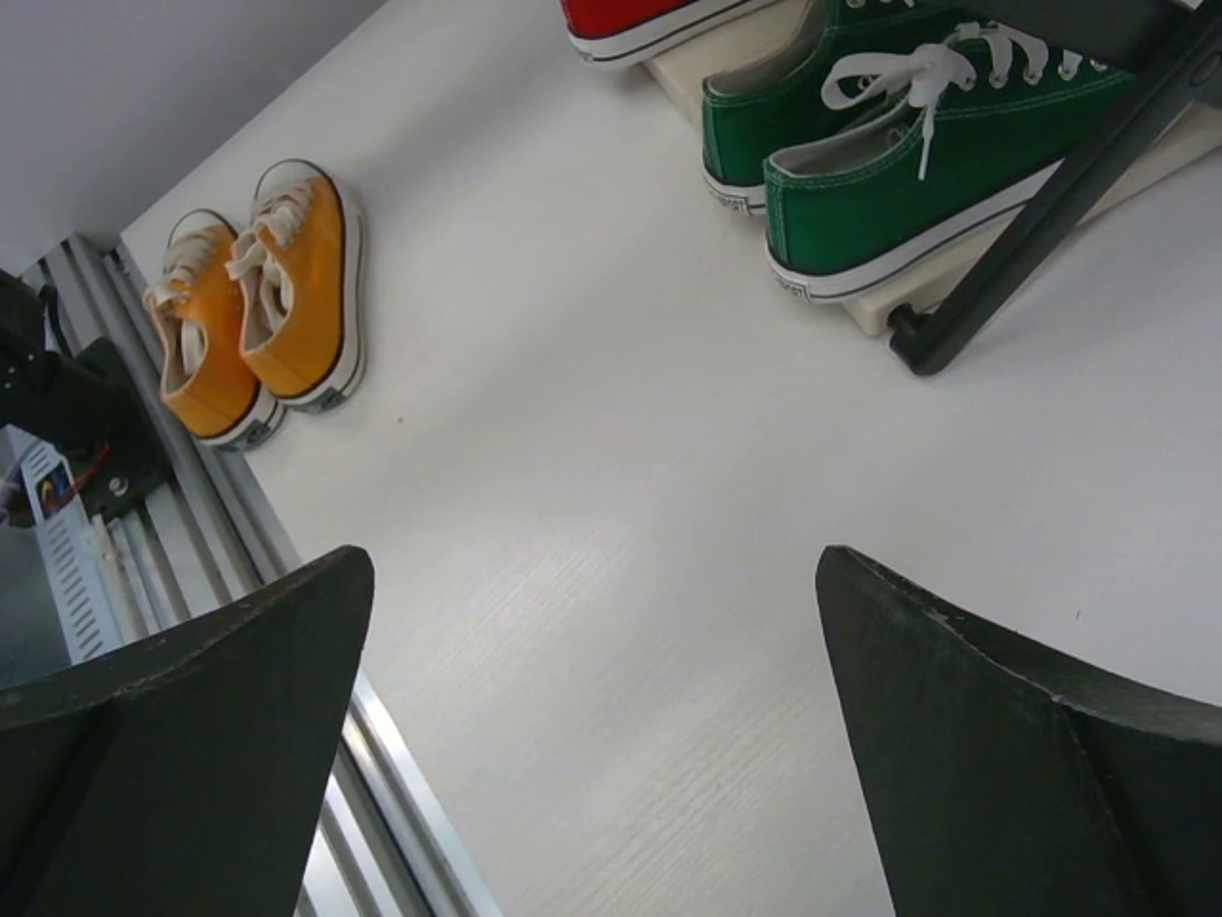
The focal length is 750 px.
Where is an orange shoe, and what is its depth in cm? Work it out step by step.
Location: (294, 262)
Opposite edges: (241, 287), (358, 285)
Apparent size = √((358 - 241)² + (287 - 285)²) = 117 px
True size ≈ 7.8 cm
Distance = focal length · true size / apparent size = 750 · 7.8 / 117 = 50.0 cm
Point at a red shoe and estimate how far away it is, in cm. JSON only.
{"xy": [617, 33], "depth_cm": 50.9}
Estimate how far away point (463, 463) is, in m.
0.463
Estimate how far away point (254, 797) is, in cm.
10.0
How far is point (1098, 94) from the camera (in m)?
0.346
